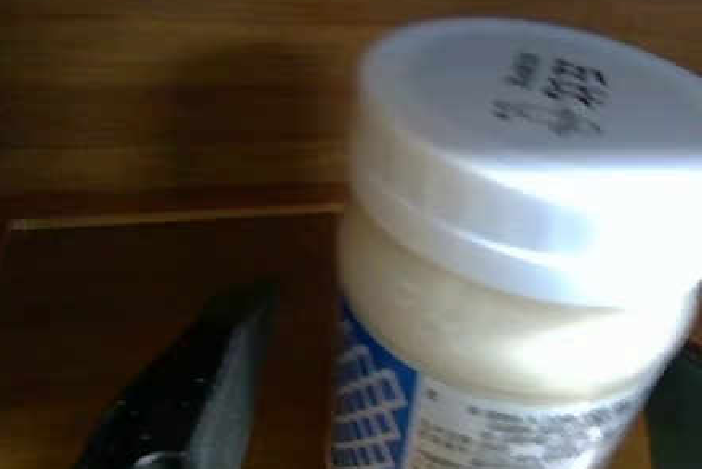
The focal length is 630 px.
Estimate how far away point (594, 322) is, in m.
0.080
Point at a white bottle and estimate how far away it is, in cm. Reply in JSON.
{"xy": [554, 183], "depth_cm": 6.7}
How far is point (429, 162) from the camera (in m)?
0.070
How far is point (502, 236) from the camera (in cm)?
7.0
